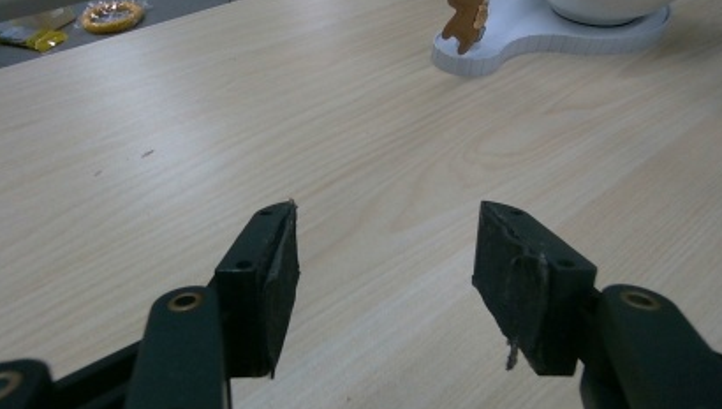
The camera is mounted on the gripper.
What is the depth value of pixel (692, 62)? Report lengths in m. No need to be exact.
0.32 m

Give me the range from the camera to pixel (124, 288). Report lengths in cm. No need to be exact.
19 cm

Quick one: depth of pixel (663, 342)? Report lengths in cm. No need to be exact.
6 cm

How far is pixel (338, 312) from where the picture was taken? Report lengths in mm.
183 mm

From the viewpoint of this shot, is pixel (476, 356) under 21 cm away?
Yes

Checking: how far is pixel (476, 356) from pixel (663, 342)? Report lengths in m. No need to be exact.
0.12 m

